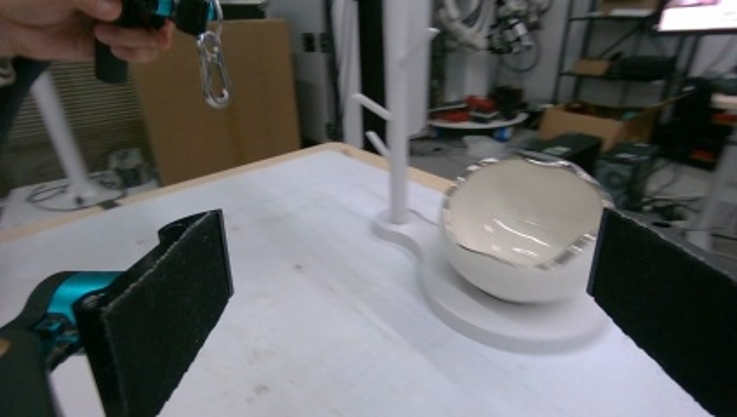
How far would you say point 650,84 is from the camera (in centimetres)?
244.8

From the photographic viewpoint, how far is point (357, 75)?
2038mm

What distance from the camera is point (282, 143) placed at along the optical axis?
218.6 cm

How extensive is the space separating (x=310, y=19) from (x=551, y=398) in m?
2.347

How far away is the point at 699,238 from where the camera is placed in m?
1.442

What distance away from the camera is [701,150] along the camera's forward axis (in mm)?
2134

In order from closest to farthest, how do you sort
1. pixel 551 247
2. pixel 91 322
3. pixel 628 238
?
1. pixel 91 322
2. pixel 628 238
3. pixel 551 247

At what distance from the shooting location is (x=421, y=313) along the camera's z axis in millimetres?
325

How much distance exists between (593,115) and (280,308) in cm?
259.9

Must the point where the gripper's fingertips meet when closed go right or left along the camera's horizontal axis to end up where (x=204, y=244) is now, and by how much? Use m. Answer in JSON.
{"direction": "left", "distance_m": 0.044}

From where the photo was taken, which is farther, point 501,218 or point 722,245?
point 722,245

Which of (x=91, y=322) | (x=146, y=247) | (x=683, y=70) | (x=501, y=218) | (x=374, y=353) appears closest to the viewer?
(x=91, y=322)

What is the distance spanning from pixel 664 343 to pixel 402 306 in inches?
10.71

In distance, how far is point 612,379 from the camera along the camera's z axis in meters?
0.259

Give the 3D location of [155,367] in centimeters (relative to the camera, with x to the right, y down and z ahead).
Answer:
(-3.5, 2.6, 6.3)

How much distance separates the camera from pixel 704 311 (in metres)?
0.061

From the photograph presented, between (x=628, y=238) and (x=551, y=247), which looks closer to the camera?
(x=628, y=238)

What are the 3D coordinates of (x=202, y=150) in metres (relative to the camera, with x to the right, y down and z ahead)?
(-0.832, -0.298, 1.898)

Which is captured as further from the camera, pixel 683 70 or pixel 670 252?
pixel 683 70

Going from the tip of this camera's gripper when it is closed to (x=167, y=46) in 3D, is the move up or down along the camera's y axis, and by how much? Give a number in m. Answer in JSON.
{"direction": "up", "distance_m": 0.139}

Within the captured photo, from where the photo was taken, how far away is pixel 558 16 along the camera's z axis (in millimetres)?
2798

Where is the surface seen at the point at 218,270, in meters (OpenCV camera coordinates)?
(-0.034, 0.014, 0.087)

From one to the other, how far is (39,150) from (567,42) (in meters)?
3.394

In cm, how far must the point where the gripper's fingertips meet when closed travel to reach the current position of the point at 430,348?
20.7

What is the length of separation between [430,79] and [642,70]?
1359mm

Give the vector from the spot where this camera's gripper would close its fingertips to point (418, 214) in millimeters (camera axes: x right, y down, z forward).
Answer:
(52, -2, 344)

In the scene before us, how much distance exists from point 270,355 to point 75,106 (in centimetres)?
201.5
